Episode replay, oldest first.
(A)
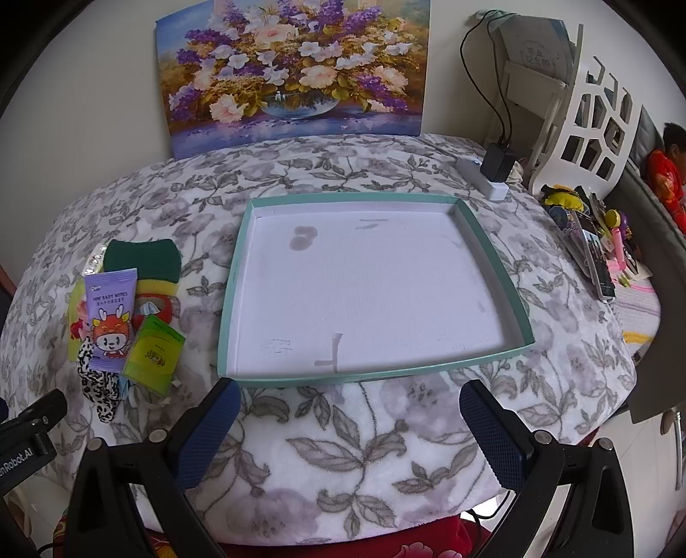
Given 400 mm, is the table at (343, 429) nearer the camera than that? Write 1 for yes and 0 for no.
1
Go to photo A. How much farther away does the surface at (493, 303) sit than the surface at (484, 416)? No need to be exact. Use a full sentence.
With the surface at (484, 416) set to zero depth, the surface at (493, 303) sits at 185 mm.
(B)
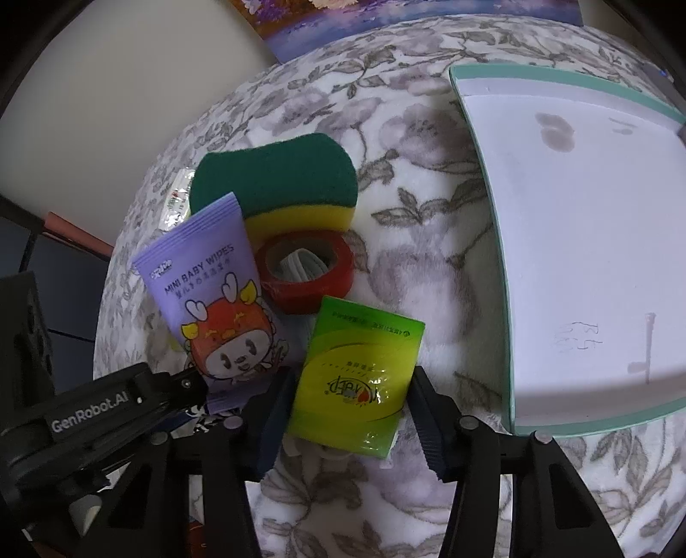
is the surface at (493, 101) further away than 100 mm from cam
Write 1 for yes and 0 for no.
1
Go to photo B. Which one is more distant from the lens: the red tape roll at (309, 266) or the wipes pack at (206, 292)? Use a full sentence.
Of the red tape roll at (309, 266) and the wipes pack at (206, 292), the more remote from the camera is the red tape roll.
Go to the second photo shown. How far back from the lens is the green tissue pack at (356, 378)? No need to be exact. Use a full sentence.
From the look of it, the green tissue pack at (356, 378) is 103 mm from the camera.
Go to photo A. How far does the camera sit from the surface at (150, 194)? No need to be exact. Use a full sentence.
From the look of it, the surface at (150, 194) is 384 mm from the camera.
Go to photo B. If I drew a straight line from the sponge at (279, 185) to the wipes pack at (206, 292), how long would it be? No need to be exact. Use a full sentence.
The distance from the sponge at (279, 185) to the wipes pack at (206, 292) is 69 mm.
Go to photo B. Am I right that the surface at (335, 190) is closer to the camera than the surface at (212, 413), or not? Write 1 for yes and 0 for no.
0
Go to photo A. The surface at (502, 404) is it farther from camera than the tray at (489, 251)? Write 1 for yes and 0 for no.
0
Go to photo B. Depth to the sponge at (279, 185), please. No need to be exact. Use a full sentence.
The estimated depth of the sponge at (279, 185) from the camera is 129 mm.
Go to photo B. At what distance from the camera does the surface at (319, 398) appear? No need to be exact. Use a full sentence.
The z-distance from the camera to the surface at (319, 398) is 101 mm.
